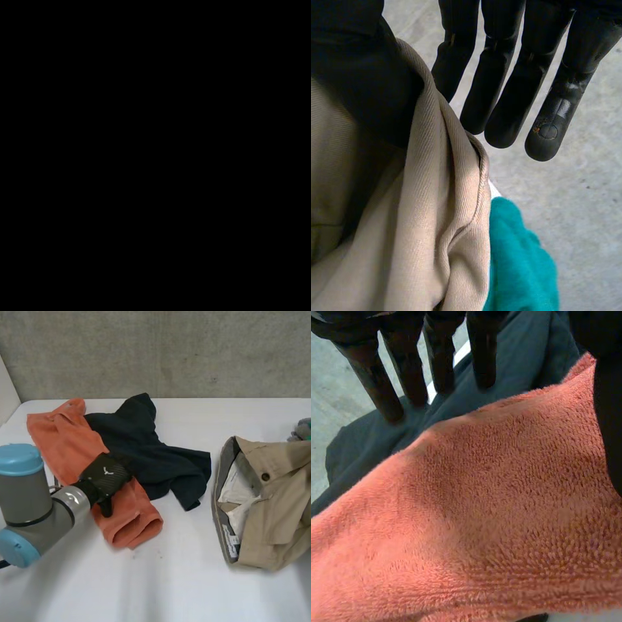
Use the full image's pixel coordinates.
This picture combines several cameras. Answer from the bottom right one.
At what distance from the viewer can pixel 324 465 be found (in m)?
0.56

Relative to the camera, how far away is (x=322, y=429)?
0.56m

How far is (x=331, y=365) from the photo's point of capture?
567 millimetres

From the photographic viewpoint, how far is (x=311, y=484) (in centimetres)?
54.3

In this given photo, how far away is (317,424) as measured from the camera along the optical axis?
0.55 metres

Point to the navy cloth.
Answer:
[512,363]

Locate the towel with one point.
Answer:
(506,525)
